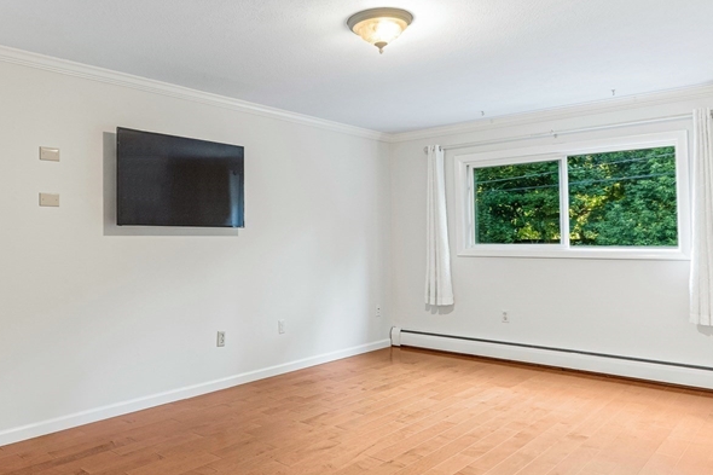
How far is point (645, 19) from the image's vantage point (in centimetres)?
350

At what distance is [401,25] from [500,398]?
118 inches

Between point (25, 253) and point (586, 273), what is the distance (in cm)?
484

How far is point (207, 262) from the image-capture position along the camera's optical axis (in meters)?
4.47

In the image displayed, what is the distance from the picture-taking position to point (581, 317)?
5.68 meters

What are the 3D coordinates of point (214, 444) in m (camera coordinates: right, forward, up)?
(-0.89, 3.32, -1.28)

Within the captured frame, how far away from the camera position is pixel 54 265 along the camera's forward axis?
3.40 meters

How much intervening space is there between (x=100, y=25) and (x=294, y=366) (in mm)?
3469

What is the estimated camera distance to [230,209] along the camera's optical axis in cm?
456

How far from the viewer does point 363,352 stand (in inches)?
247

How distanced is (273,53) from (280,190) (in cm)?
179

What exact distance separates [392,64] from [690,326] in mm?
3369

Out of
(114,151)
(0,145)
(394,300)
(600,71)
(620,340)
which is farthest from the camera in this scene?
(394,300)

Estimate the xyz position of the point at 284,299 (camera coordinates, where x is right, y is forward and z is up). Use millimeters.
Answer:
(-707, 5259, -592)

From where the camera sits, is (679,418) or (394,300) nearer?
(679,418)

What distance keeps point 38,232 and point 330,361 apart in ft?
10.8

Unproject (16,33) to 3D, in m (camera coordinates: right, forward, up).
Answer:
(-1.95, 2.99, 1.18)

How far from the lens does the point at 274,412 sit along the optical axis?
13.1 ft

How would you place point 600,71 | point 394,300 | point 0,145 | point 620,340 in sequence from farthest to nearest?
point 394,300
point 620,340
point 600,71
point 0,145

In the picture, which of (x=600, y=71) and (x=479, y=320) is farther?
(x=479, y=320)

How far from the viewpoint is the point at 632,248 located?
555 cm

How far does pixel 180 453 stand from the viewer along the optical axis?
313cm

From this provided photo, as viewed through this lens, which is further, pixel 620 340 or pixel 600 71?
pixel 620 340
